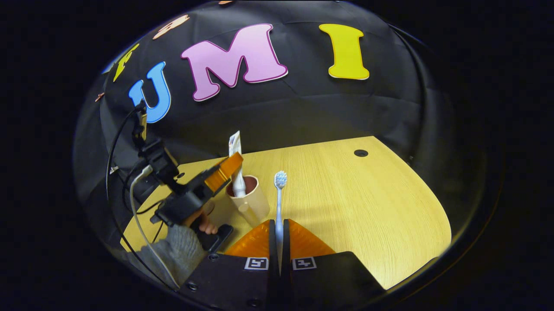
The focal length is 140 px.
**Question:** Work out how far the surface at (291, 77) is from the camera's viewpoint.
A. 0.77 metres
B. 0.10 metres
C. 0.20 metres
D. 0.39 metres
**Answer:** D. 0.39 metres

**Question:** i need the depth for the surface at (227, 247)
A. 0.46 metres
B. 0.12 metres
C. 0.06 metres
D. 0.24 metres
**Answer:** D. 0.24 metres

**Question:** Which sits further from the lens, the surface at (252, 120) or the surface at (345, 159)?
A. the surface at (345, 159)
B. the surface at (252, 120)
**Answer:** B. the surface at (252, 120)

